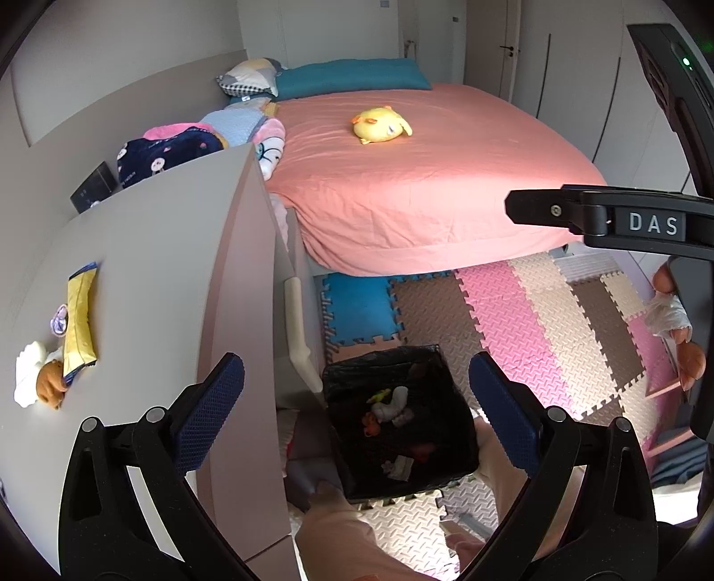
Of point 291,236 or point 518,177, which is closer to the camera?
point 291,236

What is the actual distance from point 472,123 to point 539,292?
84.8 centimetres

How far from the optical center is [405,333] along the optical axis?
3.162ft

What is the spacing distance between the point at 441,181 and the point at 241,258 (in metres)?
0.710

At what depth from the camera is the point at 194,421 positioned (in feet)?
0.219

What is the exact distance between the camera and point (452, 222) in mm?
891

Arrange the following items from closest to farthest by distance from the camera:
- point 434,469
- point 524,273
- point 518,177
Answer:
point 434,469
point 518,177
point 524,273

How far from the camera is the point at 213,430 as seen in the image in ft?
0.253

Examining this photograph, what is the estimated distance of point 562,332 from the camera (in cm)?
89.0

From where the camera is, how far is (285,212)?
70.8 cm

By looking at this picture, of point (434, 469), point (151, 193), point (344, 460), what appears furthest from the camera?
point (434, 469)

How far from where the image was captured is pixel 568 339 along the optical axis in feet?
2.849

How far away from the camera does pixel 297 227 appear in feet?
2.587

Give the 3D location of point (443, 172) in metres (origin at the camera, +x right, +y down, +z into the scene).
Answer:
(0.269, -0.359, 0.793)

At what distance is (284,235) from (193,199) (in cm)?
39.1

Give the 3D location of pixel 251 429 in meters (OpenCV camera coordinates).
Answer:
(-0.094, 0.126, 0.205)

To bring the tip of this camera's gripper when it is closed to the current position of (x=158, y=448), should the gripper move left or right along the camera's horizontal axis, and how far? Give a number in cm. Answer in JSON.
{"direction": "left", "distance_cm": 5.2}

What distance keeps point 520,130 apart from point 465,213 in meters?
0.737

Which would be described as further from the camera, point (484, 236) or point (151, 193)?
point (484, 236)

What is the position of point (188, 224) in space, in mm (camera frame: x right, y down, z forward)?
(-173, -62, 238)

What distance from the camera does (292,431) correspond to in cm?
69.5

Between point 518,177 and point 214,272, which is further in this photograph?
point 518,177

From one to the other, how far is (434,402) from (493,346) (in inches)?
12.63

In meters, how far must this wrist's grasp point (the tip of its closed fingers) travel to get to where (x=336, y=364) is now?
0.570

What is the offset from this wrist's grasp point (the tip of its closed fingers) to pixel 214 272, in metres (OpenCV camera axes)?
(-0.114, -0.045, 0.067)

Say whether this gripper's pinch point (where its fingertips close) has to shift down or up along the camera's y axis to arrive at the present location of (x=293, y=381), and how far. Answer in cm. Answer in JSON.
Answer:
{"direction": "down", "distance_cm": 17.7}

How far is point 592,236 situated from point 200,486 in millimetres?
214
